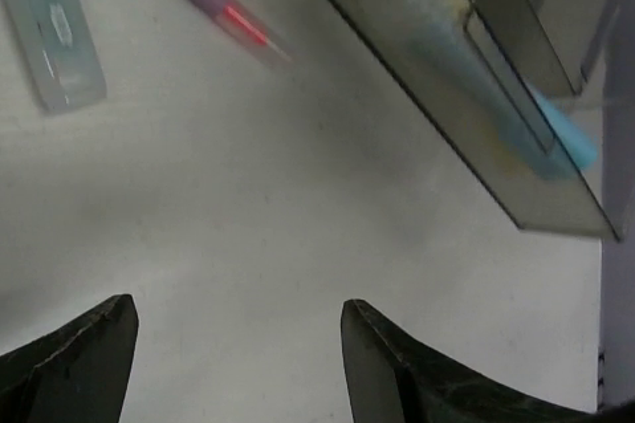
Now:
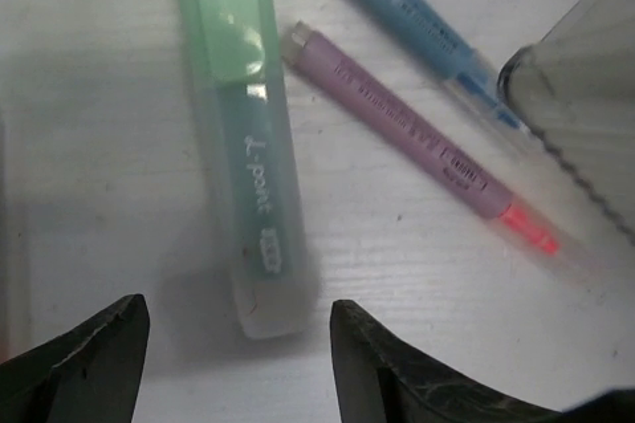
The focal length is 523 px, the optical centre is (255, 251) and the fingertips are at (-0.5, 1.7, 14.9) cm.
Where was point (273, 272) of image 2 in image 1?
[67, 45]
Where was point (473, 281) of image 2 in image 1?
[204, 63]
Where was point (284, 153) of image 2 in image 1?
out of view
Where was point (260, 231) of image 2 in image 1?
[49, 6]
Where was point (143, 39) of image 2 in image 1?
out of view
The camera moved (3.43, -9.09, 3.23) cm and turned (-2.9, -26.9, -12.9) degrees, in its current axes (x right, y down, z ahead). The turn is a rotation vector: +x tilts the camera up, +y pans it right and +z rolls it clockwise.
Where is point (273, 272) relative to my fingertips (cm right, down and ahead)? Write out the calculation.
Same point in image 1: (67, 45)
Lens distortion: small
Without the rotation = (67, 45) rotated by (2.9, 26.9, 12.9) degrees = (370, 12)
Disparity in y = 12 - 272 = -260 px
Pixels from centre = 12 - 251 = -239 px
Depth = (focal length × move down - pixels from centre × move ahead) / disparity = (523 × (-9.09) - (-239) × 3.23) / (-260) = (-4754.07 - (-771.97)) / (-260) = -3982.1 / (-260) = 15.3 cm
Right of the camera = (x - centre x) × depth / focal length = (273 - 255) × 15.3 / 523 = 0.5 cm
Down from the camera = (y - centre y) × depth / focal length = (272 - 251) × 15.3 / 523 = 0.6 cm
Offset = (right, down, depth) - fingertips = (0.5, 0.6, 15.3) - (-0.5, 1.7, 14.9) = (1.0, -1.1, 0.4) cm
Between the fingers? maybe
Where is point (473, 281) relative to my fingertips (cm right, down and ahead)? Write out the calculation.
Same point in image 1: (204, 63)
Lens distortion: small
Without the rotation = (204, 63) rotated by (2.9, 26.9, 12.9) degrees = (513, 36)
Disparity in y = 36 - 281 = -245 px
Pixels from centre = 36 - 251 = -215 px
Depth = (focal length × move down - pixels from centre × move ahead) / disparity = (523 × (-9.09) - (-215) × 3.23) / (-245) = (-4754.07 - (-694.45)) / (-245) = -4059.62 / (-245) = 16.6 cm
Right of the camera = (x - centre x) × depth / focal length = (473 - 255) × 16.6 / 523 = 6.9 cm
Down from the camera = (y - centre y) × depth / focal length = (281 - 251) × 16.6 / 523 = 1.0 cm
Offset = (right, down, depth) - fingertips = (6.9, 1.0, 16.6) - (-0.5, 1.7, 14.9) = (7.4, -0.7, 1.7) cm
Between the fingers? no
